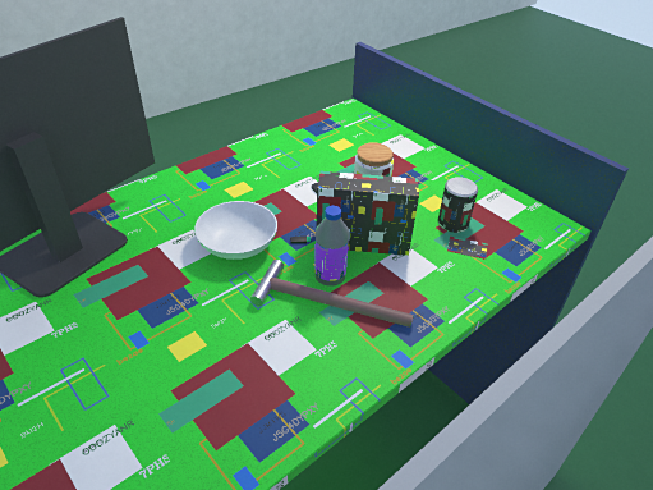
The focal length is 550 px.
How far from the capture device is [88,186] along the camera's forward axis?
1156 millimetres

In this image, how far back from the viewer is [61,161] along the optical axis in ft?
3.544

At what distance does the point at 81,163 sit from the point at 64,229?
138 millimetres

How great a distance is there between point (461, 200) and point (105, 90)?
769mm

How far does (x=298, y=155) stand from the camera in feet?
4.881

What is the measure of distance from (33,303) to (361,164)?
723mm

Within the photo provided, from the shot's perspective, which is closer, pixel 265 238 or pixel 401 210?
pixel 401 210

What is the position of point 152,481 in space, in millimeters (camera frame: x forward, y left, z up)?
(820, 256, -349)

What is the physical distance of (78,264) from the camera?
114.0 centimetres

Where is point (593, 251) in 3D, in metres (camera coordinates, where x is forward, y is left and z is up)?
(2.627, -1.302, -0.030)

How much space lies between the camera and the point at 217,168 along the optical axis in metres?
1.430

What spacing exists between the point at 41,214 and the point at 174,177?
0.388 metres

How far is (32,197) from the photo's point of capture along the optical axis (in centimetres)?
103.4

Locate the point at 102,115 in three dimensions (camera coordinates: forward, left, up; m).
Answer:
(1.115, 0.448, 0.259)

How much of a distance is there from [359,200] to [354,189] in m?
0.025

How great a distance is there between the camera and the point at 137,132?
120.5cm

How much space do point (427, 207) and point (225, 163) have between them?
53.9cm

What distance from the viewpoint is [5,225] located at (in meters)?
1.037

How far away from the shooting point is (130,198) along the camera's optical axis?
1.323 meters
